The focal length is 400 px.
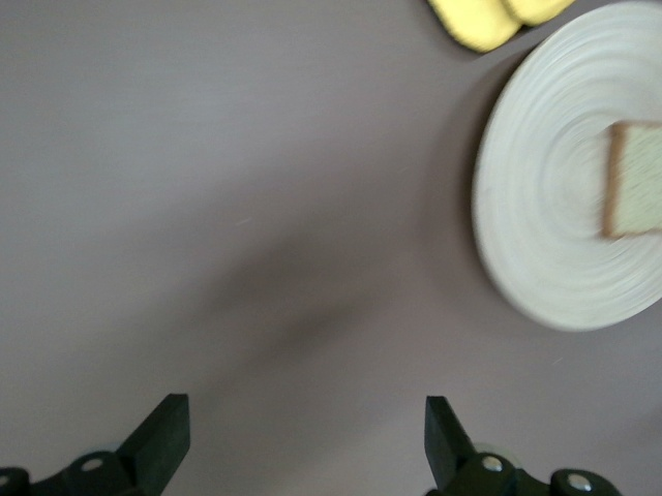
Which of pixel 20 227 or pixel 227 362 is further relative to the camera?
pixel 227 362

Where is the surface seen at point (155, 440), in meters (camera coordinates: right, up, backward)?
(-0.055, -0.058, -0.123)

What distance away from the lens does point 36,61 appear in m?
0.272

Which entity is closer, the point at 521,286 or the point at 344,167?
the point at 344,167

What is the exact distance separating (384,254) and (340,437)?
18.9 centimetres

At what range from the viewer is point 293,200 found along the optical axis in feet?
1.106

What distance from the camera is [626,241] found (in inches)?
16.90

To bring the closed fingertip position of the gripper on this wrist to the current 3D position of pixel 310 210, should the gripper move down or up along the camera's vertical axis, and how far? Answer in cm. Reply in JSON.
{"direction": "up", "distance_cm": 9.8}

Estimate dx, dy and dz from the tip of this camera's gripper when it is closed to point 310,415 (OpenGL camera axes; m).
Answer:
(-0.012, -0.095, -0.220)

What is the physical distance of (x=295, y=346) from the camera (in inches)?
14.36

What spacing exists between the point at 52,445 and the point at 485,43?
492 millimetres

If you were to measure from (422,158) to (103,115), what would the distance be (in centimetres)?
25.7

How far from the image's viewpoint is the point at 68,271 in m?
0.303

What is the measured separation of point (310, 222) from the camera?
0.345 metres

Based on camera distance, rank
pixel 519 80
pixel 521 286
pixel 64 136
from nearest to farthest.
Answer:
pixel 64 136 < pixel 519 80 < pixel 521 286

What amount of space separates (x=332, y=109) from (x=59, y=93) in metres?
0.199

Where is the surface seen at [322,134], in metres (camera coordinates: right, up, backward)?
(-0.010, 0.098, -0.332)

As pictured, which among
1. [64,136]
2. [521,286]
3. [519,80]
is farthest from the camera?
[521,286]

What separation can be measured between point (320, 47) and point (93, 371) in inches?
12.53

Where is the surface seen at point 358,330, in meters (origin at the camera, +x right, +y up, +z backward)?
(0.023, -0.073, -0.378)

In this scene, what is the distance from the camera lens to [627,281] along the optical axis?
440 millimetres

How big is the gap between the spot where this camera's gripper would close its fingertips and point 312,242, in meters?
0.198

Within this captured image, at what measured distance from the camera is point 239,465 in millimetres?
376

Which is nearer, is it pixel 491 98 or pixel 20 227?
pixel 20 227

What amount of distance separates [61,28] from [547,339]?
51.8cm

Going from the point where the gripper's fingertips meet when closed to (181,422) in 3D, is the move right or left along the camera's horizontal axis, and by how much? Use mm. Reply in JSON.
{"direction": "left", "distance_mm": 45}

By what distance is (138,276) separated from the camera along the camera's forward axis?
0.316 meters
